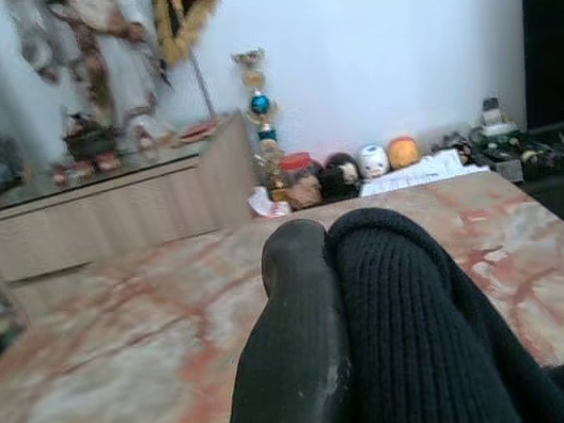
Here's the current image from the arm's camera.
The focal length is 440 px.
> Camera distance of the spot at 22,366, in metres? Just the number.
0.628
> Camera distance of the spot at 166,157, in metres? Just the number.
0.947
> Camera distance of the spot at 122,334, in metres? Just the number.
0.624
